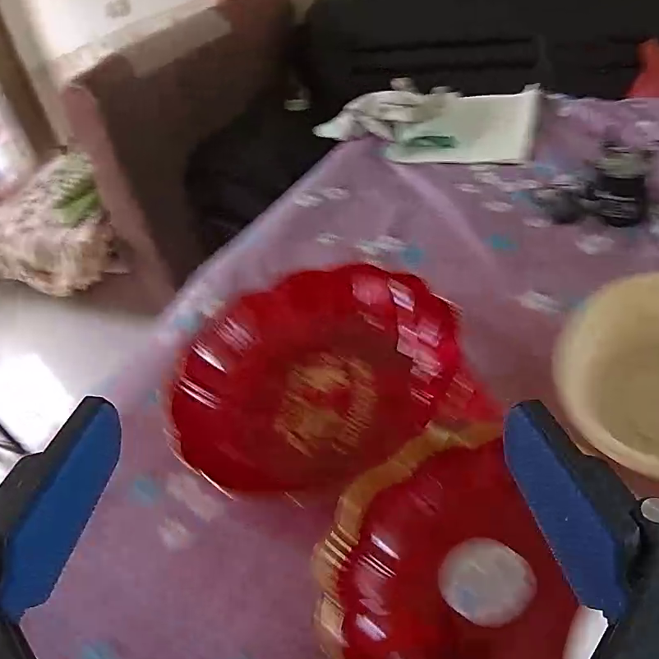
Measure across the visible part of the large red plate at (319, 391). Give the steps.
Physical size ≈ 20.2 cm
Opposite edges: (172, 445), (458, 313)
Size in the image = √((458 − 172)² + (445 − 313)²) = 315 px
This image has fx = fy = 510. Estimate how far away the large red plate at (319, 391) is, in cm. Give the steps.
Depth = focal length × physical size ÷ size in the image = 510 × 20.2 ÷ 315 = 32.7 cm
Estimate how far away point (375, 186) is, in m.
0.577
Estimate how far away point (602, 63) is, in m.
1.179
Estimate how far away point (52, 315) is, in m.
2.041
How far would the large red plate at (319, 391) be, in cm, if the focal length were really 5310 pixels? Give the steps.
Depth = focal length × physical size ÷ size in the image = 5310 × 20.2 ÷ 315 = 340.5 cm
